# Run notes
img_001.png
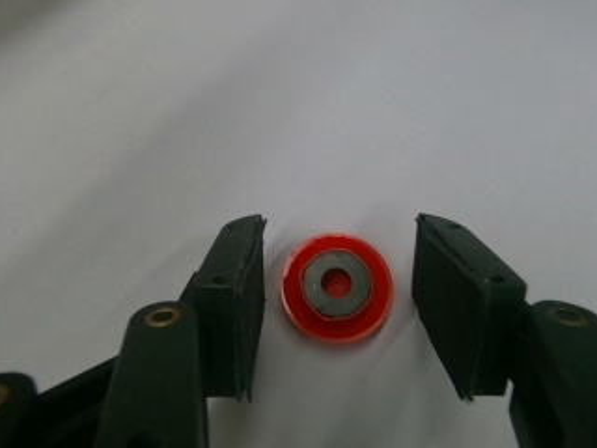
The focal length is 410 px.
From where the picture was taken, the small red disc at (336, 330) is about 10.2 cm away.
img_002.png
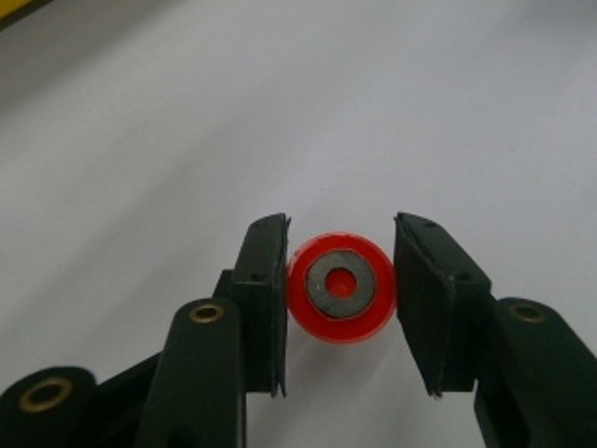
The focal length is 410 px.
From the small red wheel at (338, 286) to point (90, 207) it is 10.5 cm.
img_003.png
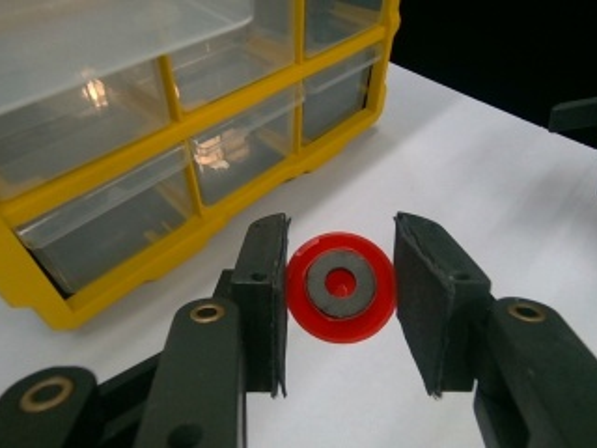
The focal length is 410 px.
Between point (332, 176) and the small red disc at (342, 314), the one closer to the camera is the small red disc at (342, 314).
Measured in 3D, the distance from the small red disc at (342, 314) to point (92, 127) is 21.2 cm.
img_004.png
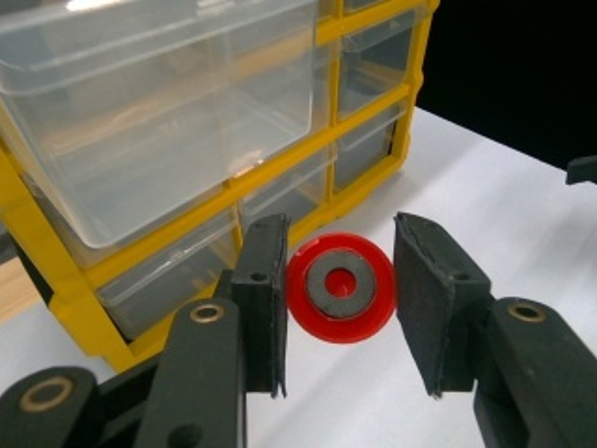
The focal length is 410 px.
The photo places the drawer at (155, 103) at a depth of 13.1 cm.
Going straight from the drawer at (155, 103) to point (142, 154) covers 1.8 cm.
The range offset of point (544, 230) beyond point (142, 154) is 30.8 cm.
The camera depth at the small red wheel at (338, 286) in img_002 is 8.9 cm.
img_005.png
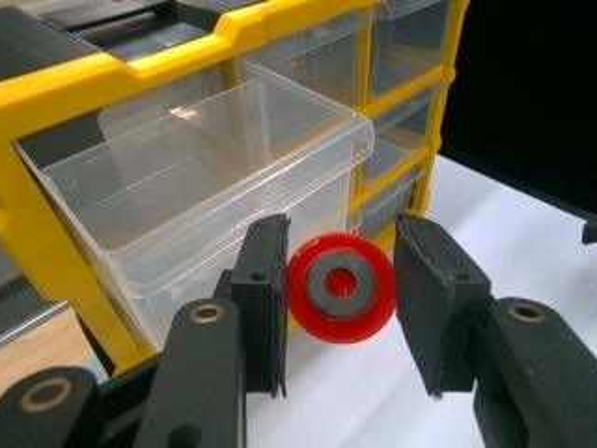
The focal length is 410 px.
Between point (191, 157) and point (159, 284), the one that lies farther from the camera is point (191, 157).
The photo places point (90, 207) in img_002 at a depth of 14.8 cm.
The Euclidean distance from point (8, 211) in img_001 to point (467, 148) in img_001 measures 14.4 cm.
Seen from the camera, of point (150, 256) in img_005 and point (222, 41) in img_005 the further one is point (222, 41) in img_005.
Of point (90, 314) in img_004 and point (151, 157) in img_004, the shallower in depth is point (151, 157) in img_004.
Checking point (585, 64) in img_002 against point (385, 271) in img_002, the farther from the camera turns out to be point (585, 64) in img_002.
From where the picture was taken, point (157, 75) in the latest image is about 19.4 cm away.
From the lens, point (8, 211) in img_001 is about 11.9 cm away.
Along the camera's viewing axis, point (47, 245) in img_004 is 21.8 cm out.
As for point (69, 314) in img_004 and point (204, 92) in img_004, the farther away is point (69, 314) in img_004.
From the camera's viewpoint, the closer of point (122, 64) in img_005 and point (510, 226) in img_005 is point (122, 64) in img_005.
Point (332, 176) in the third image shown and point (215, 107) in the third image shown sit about 16.8 cm from each other.
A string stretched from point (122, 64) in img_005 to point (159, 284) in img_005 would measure 11.3 cm.
